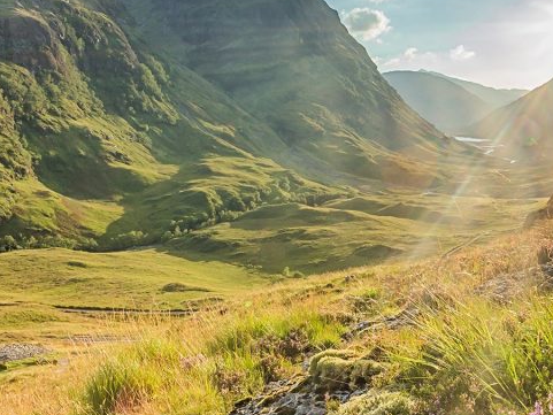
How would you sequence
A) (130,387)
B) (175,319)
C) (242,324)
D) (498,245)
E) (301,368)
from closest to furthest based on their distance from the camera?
1. (301,368)
2. (130,387)
3. (242,324)
4. (175,319)
5. (498,245)

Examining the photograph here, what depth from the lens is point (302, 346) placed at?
26.9 ft

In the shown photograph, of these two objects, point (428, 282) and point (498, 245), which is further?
point (498, 245)

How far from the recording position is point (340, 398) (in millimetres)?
4618

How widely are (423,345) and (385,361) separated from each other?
689mm

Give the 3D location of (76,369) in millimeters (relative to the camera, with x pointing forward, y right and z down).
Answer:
(10884, -3991, 3311)

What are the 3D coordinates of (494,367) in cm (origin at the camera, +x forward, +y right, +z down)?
(337, 161, 117)

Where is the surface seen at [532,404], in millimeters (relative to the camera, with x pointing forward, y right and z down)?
(2956, 1664, 1265)

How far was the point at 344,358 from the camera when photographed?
17.6 feet

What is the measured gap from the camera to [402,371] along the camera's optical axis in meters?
4.19

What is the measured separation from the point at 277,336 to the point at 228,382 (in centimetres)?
209

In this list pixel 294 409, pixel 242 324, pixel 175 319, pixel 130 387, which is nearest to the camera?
pixel 294 409

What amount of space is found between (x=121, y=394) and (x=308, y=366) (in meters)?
3.05

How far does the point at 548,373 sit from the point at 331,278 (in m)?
41.0

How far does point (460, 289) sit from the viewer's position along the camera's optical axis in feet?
22.8

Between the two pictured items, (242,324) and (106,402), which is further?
(242,324)

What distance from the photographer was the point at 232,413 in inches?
219

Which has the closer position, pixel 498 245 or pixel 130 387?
pixel 130 387

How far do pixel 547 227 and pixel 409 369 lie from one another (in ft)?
64.5

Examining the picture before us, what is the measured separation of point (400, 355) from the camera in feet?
14.2

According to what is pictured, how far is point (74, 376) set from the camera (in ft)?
34.0

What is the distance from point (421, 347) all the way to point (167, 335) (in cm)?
767

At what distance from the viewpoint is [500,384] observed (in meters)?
3.15
